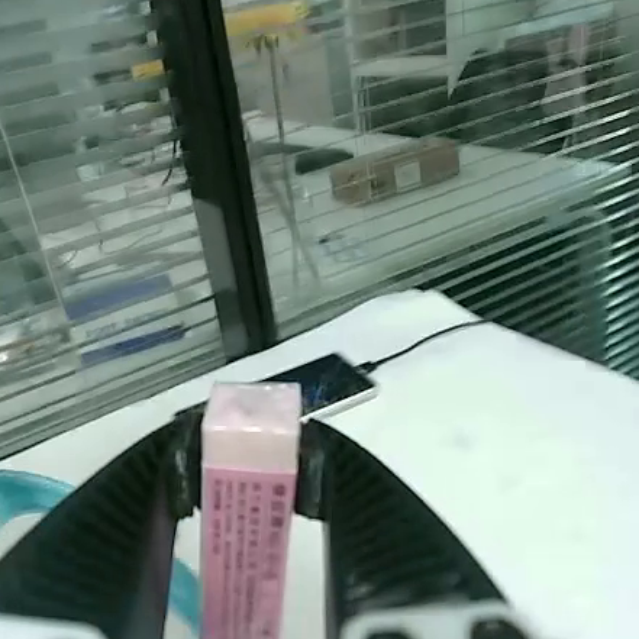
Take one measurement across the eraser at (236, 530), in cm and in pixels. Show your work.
Real span ≈ 1.8 cm
Endpoints: (200, 528), (288, 534)
Span in pixels = √((288 − 200)² + (534 − 528)²) = 88 px
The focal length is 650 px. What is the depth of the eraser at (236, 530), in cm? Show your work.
Depth = focal length × real span ÷ span in pixels = 650 × 1.8 ÷ 88 = 13.3 cm
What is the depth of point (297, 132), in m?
0.675
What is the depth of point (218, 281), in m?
0.705
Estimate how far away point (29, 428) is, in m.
0.661
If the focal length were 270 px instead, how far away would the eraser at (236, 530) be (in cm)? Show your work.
Depth = focal length × real span ÷ span in pixels = 270 × 1.8 ÷ 88 = 5.5 cm
